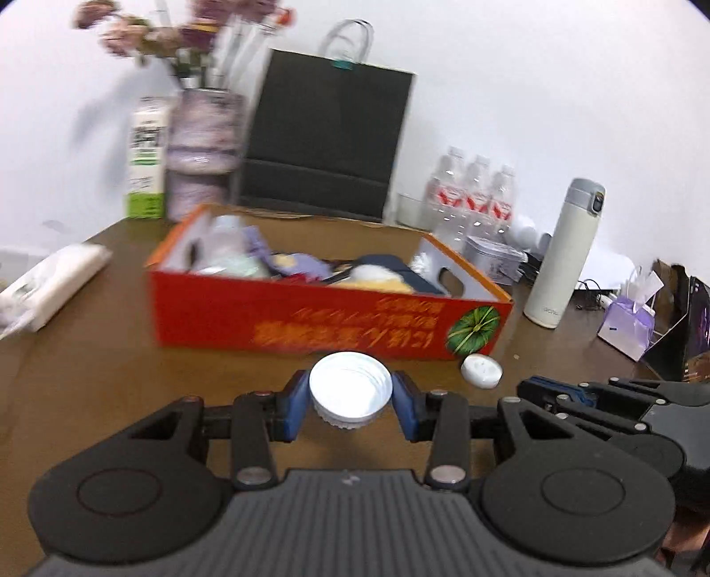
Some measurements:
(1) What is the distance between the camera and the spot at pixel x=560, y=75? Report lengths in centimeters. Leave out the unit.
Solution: 53.7
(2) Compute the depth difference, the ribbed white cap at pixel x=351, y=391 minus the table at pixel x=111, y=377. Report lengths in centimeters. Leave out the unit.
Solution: -5.4
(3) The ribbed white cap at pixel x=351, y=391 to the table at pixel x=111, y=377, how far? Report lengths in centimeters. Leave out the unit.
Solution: 18.7
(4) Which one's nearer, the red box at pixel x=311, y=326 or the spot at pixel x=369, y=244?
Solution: red box at pixel x=311, y=326
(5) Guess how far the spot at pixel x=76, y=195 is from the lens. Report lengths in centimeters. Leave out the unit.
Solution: 55.1
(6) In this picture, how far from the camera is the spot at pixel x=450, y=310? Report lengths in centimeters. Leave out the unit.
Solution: 28.1
